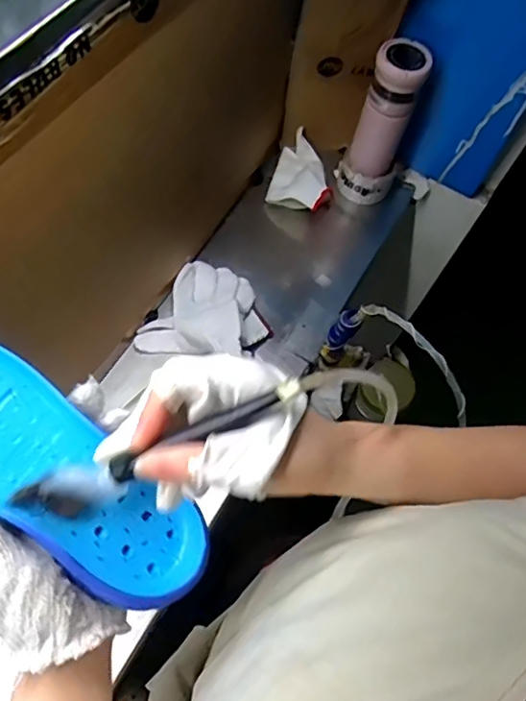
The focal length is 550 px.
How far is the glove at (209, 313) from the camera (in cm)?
73.7
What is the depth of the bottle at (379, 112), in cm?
80.4
